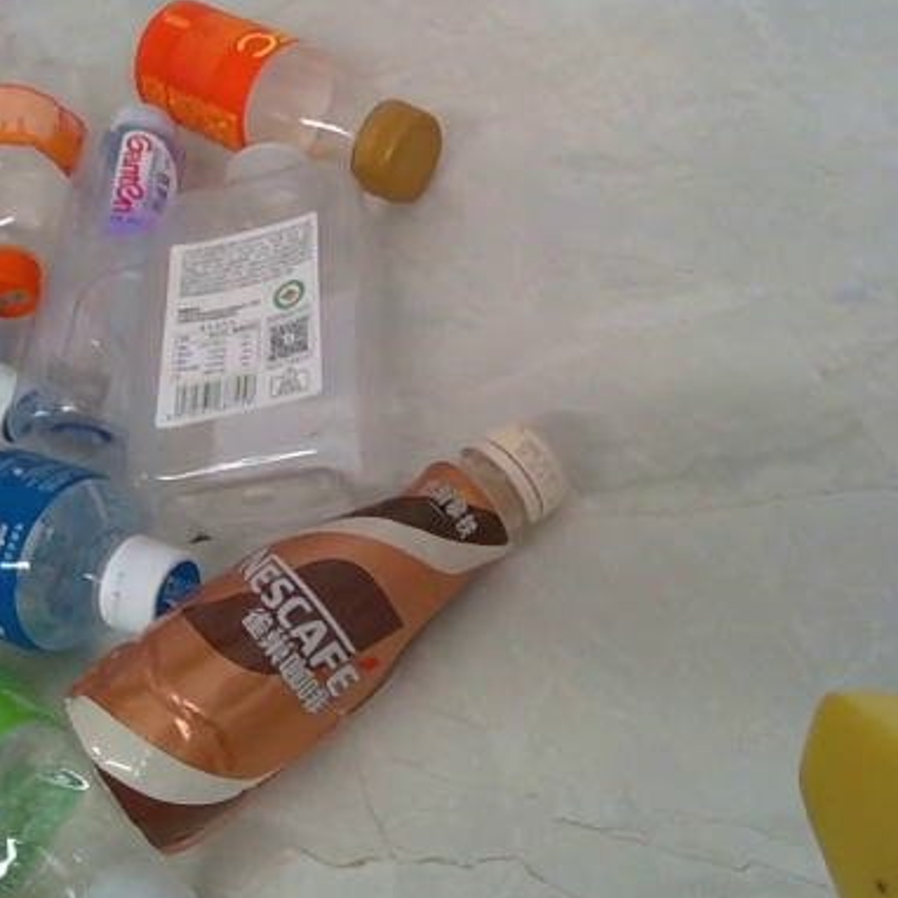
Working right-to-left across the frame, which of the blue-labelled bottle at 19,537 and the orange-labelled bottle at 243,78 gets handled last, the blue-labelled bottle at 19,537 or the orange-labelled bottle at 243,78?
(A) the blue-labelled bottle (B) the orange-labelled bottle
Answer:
(A)
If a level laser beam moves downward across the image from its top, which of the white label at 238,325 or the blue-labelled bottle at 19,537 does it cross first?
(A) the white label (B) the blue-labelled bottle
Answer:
(A)
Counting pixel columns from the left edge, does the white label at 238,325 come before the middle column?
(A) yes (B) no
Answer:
(A)
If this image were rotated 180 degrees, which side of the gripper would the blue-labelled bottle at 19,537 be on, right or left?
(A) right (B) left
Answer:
(A)
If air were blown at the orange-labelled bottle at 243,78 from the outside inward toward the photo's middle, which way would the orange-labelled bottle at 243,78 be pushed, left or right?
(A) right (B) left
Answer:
(A)
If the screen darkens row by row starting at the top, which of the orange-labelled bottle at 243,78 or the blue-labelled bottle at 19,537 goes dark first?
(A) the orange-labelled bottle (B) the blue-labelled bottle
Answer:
(A)
